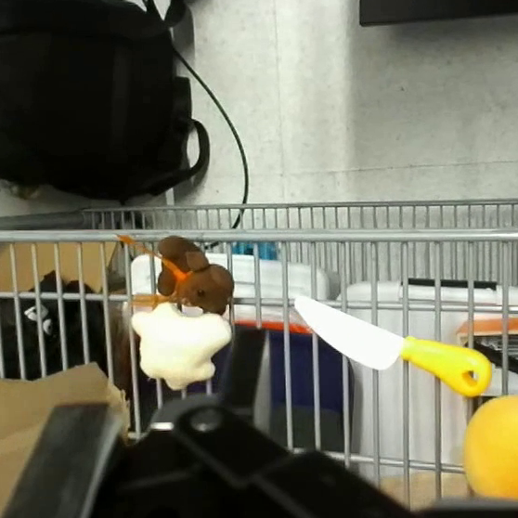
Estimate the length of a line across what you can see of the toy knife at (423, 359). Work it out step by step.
True size ~ 12.0 cm
Edges: (307, 322), (489, 380)
Size in pixels = sqrt((489 - 307)**2 + (380 - 322)**2) = 191 px
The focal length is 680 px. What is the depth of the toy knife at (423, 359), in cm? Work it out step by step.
Distance = focal length * true size / size in pixels = 680 * 12.0 / 191 = 42.7 cm
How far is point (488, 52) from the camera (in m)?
1.074
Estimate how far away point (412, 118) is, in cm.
112.1
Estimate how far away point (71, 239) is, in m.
0.492
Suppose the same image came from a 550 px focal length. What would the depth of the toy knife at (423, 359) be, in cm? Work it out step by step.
Distance = focal length * true size / size in pixels = 550 * 12.0 / 191 = 34.6 cm
